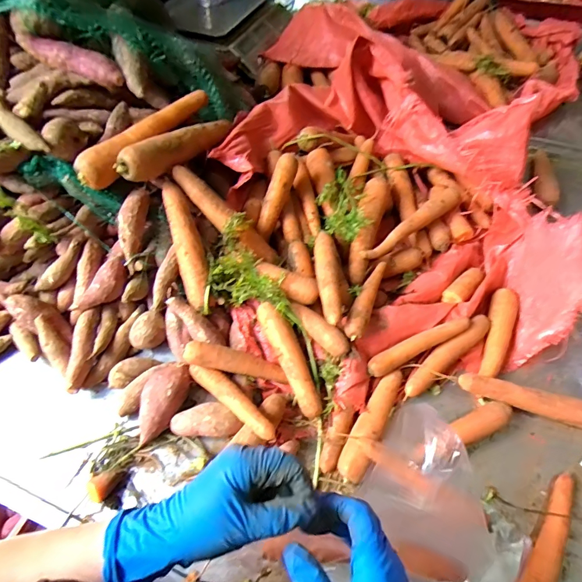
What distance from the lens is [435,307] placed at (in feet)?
1.927

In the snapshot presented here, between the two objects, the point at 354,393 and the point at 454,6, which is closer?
the point at 354,393

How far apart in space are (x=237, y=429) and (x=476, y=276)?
0.446m

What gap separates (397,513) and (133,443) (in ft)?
1.143

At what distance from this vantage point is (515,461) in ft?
1.643

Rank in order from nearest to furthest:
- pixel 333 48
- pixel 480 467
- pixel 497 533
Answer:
pixel 497 533
pixel 480 467
pixel 333 48

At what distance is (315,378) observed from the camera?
0.534 meters

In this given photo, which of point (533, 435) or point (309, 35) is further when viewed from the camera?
point (309, 35)

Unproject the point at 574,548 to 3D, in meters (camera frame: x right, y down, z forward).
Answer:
(0.335, 0.304, 0.446)

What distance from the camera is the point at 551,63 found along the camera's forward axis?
0.946 meters

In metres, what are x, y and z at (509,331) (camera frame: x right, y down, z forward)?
(0.333, 0.062, 0.575)

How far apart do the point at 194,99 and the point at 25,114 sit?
26.2 cm

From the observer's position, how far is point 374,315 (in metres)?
0.563

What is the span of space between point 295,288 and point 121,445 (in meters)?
0.322

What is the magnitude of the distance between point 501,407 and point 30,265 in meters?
0.760

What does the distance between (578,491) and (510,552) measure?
0.126 meters

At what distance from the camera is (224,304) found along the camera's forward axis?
57.3 centimetres

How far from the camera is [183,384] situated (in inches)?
20.55

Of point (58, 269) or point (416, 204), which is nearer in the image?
point (58, 269)

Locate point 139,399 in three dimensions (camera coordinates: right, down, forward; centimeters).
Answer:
(-20.9, 15.0, 51.9)

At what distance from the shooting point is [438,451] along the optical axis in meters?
0.352

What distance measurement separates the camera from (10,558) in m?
0.270

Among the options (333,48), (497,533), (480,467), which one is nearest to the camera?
(497,533)
